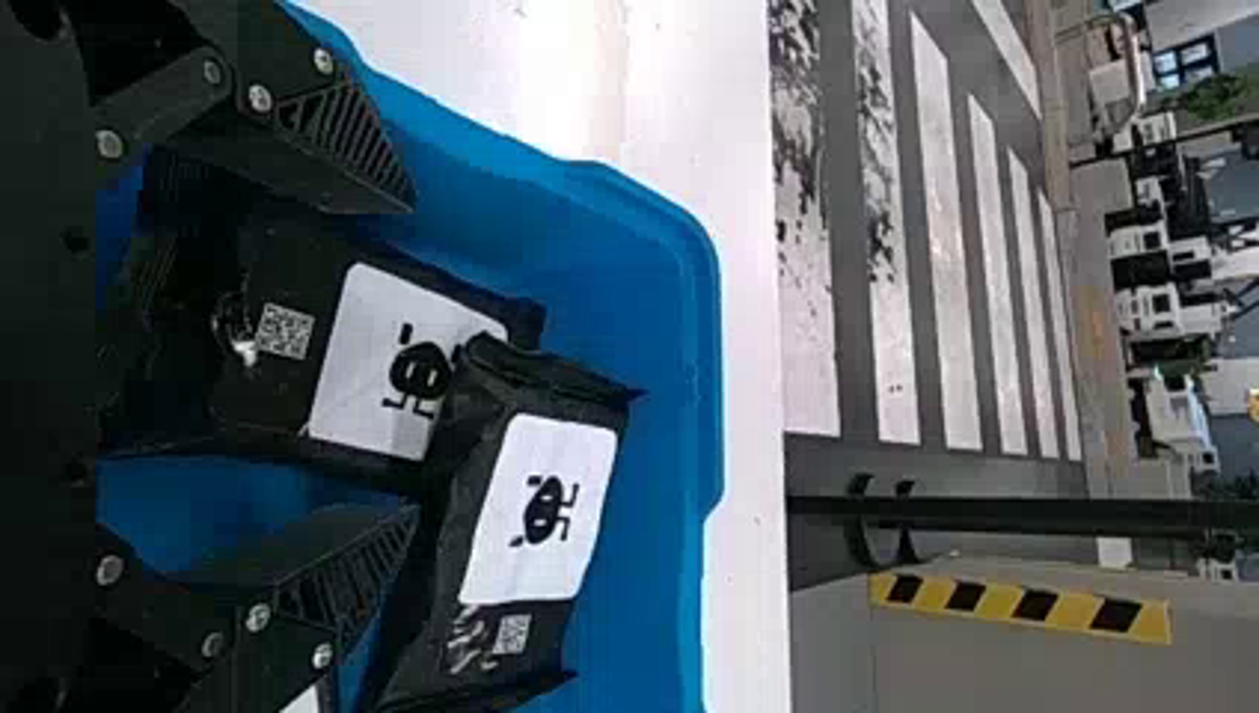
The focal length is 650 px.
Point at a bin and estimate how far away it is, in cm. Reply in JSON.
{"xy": [538, 227], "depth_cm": 24.7}
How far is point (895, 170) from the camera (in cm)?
287.7
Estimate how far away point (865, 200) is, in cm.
258.0
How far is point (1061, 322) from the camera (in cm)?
541.9
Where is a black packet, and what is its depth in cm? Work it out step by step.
Location: (280, 331)
Endpoints: (273, 459), (351, 225)
Size in the image = √((351 - 273)² + (459 - 225)²) = 247 px
Actual size ≈ 7.6 cm
Distance from the camera = focal length · actual size / size in the image = 650 · 7.6 / 247 = 20.0 cm
